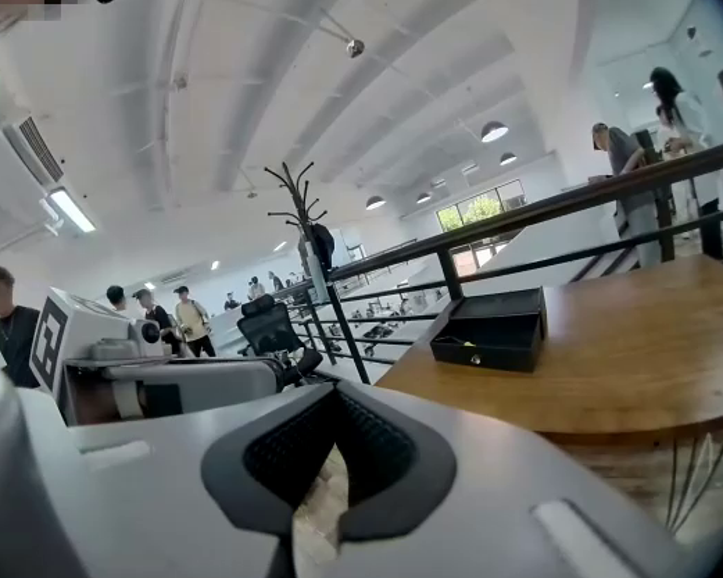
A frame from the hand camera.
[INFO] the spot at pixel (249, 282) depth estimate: 4.28 m
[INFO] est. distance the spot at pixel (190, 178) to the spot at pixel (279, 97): 2.19 m
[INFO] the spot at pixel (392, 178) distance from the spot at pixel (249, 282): 4.96 m
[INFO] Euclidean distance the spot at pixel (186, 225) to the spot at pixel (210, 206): 0.65 m
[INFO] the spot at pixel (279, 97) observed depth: 2.28 m
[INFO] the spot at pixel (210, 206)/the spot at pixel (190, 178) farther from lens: the spot at pixel (210, 206)
